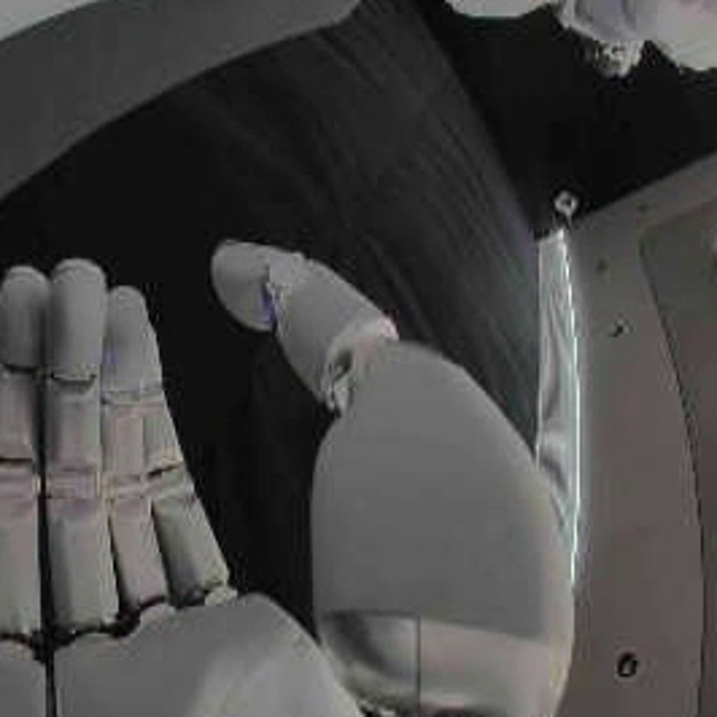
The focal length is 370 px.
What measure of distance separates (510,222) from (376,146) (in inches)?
49.94

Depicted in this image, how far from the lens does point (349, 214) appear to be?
93.9 centimetres

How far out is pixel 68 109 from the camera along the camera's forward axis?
194mm

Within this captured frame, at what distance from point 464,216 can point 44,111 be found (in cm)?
156.3

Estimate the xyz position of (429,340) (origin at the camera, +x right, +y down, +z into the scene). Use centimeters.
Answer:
(21.4, -4.2, 110.3)

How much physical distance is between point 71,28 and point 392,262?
3.083ft

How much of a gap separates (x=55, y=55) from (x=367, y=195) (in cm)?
93.2

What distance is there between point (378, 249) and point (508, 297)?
99.9cm

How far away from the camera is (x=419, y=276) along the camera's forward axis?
44.84 inches

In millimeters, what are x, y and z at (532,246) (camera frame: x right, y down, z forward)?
(1203, -595, 2384)

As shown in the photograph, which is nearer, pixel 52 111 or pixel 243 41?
pixel 52 111

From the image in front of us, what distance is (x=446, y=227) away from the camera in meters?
1.366

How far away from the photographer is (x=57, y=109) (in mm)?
181

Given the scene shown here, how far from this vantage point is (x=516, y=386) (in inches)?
63.96

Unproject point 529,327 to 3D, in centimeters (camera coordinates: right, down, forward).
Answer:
(94.5, -14.0, 195.0)

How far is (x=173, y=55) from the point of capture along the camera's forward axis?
281mm

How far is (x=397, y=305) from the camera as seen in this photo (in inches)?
39.92

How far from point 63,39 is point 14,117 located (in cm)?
5.4

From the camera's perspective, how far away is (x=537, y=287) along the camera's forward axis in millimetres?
2260
